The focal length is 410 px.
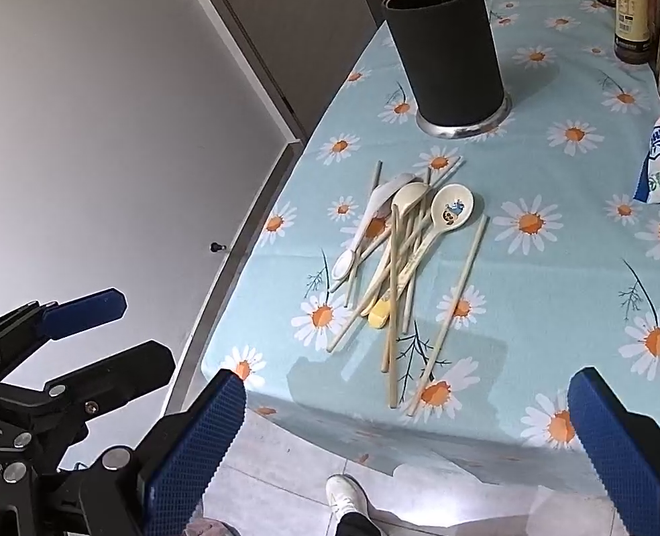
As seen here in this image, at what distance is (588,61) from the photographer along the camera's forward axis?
0.418 m

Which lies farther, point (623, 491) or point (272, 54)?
point (272, 54)

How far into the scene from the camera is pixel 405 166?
0.446 metres

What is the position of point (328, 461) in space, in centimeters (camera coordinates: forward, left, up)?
(120.8, 2.2, -61.3)

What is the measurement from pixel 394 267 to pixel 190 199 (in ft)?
4.874

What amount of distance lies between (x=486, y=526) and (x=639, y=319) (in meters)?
0.936

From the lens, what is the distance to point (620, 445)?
2.67 inches

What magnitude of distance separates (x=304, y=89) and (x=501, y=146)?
5.222 ft

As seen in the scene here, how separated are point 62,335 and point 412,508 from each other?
1.098 meters

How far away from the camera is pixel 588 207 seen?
31.5 cm

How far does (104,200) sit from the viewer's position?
1.321 metres

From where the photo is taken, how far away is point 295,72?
67.81 inches

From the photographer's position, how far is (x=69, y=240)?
121.8cm

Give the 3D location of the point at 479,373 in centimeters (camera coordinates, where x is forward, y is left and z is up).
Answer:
(28.7, -11.0, -8.0)

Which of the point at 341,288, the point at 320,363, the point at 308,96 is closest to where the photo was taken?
the point at 320,363

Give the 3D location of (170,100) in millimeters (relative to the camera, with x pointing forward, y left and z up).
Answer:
(1488, 673, 660)

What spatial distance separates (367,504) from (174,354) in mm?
1001

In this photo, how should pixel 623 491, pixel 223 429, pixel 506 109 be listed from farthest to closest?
pixel 506 109
pixel 223 429
pixel 623 491

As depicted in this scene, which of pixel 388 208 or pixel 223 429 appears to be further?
pixel 388 208

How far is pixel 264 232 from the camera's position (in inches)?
19.32

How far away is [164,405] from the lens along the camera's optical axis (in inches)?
60.85

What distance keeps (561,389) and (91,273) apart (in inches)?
58.01

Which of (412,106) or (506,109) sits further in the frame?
(412,106)
